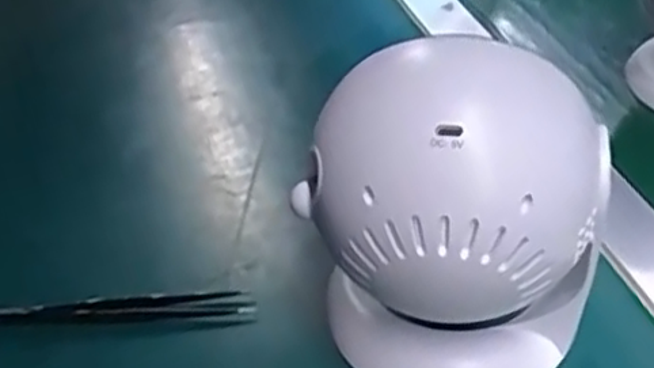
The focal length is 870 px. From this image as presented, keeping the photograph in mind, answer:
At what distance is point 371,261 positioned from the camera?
1.072ft

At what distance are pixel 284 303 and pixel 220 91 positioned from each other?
22.0cm

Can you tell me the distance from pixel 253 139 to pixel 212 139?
0.025m

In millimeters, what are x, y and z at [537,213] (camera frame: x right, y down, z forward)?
(75, 11, 309)

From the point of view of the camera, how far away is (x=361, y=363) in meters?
0.376

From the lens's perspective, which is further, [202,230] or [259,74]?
[259,74]

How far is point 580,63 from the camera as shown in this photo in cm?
59.8

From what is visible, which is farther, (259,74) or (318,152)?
(259,74)

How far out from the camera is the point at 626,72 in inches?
22.89

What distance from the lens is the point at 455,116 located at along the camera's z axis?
30.6cm

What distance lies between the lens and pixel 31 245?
52.4cm

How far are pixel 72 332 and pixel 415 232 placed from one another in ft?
0.606

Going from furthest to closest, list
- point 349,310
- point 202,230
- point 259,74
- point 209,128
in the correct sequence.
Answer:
point 259,74 → point 209,128 → point 202,230 → point 349,310

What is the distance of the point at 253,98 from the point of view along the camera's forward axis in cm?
57.1

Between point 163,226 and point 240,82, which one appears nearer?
point 163,226

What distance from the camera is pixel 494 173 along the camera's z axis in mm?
304

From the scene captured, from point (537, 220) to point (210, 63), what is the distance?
1.178 feet

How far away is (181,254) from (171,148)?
0.322 feet

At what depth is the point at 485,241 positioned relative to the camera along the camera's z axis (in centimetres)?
30.6

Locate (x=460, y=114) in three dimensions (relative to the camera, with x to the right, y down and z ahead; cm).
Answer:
(4.7, -2.4, 30.7)

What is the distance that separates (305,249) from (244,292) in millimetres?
42

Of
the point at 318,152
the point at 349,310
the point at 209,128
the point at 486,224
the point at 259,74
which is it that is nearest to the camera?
the point at 486,224

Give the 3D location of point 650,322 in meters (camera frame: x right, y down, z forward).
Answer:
(0.142, 0.061, 0.378)
